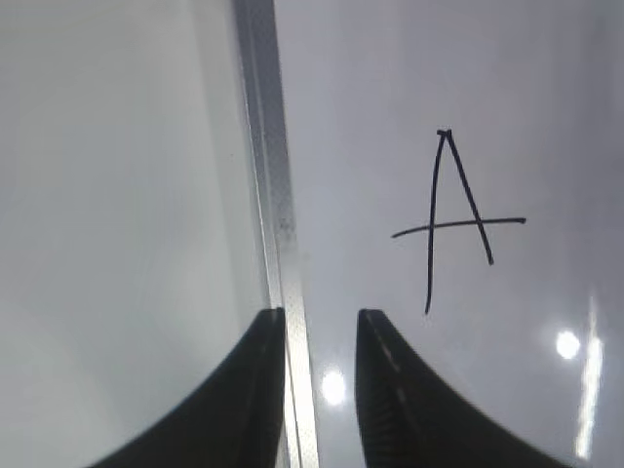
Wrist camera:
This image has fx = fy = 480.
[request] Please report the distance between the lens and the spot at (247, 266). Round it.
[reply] About 26 centimetres.
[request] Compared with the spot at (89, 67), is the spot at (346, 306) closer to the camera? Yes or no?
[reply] No
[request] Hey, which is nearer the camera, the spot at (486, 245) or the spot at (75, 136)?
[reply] The spot at (75, 136) is closer.
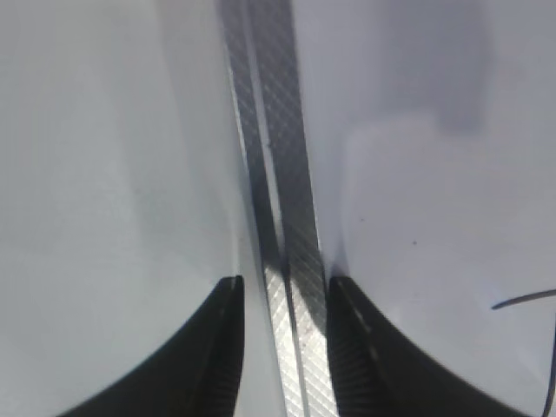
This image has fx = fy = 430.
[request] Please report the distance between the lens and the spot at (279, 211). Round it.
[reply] About 13 centimetres.
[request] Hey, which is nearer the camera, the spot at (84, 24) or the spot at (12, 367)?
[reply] The spot at (84, 24) is closer.
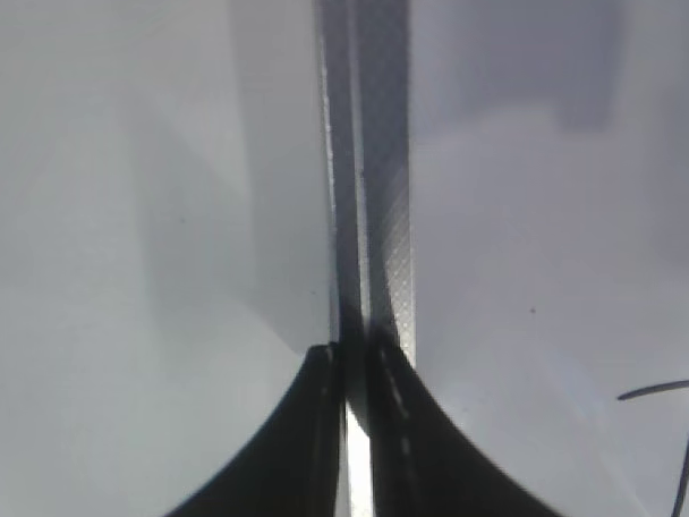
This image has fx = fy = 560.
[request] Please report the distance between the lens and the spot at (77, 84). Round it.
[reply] About 12 centimetres.
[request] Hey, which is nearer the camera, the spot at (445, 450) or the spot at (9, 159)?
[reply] The spot at (445, 450) is closer.
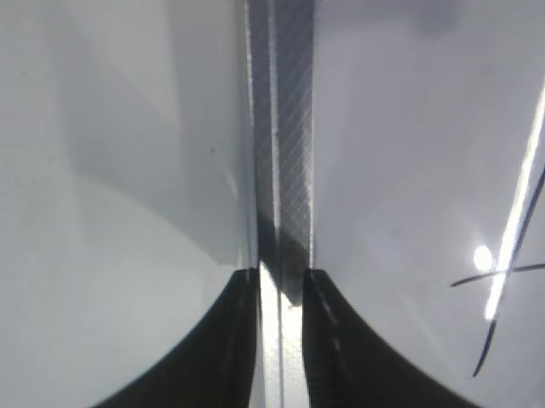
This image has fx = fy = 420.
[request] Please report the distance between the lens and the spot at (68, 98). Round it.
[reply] About 12 centimetres.
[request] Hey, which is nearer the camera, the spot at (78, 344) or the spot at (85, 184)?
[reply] The spot at (85, 184) is closer.
